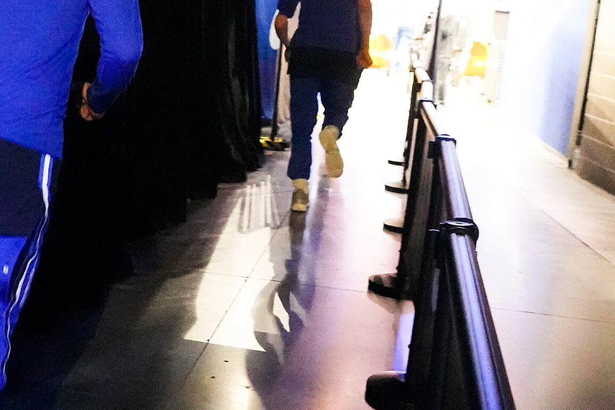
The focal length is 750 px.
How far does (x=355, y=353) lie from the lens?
10.7 feet

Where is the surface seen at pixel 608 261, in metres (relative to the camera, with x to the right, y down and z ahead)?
(1.99, 0.36, 5.04)

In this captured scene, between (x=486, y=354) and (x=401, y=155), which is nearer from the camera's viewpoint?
(x=486, y=354)

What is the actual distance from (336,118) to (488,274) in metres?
1.59

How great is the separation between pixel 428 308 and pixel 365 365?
886mm

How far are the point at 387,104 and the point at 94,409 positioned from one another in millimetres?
10109

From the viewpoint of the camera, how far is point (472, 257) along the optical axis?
4.71 feet

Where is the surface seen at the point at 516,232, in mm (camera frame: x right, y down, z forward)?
(1520, 192, 5531)

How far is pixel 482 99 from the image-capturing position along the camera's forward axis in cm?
1433

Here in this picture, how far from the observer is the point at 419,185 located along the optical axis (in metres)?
3.75

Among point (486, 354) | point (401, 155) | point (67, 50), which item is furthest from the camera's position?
point (401, 155)

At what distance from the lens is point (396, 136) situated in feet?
29.9

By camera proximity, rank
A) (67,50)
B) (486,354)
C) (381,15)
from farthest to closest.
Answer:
(381,15), (67,50), (486,354)

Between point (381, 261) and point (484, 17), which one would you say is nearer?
point (381, 261)

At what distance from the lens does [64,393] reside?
8.98 ft

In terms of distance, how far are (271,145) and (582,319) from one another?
14.1 ft

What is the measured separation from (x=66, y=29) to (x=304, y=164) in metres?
3.50

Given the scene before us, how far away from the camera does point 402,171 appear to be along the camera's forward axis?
23.3 feet

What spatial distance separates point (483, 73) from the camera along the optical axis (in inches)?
572

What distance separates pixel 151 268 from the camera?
4.07m

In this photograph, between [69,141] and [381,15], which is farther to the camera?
[381,15]

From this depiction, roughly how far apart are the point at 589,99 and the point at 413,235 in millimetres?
4777

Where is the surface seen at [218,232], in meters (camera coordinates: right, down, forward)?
(-0.58, 0.17, 4.83)
